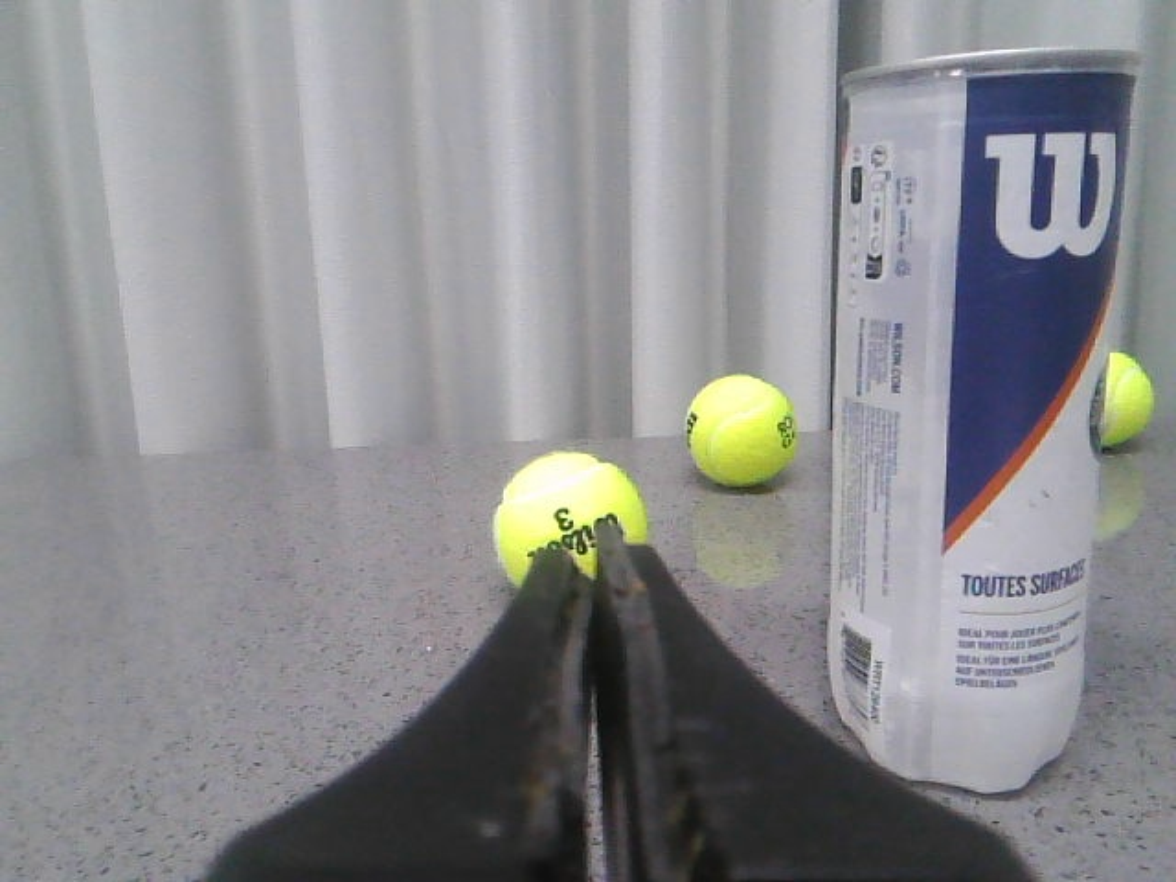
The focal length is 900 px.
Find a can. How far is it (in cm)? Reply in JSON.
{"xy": [985, 157], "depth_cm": 22.3}
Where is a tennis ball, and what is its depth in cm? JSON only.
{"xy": [741, 423], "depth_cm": 52.4}
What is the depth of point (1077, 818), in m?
0.258
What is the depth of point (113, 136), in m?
0.618
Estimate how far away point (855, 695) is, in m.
0.285
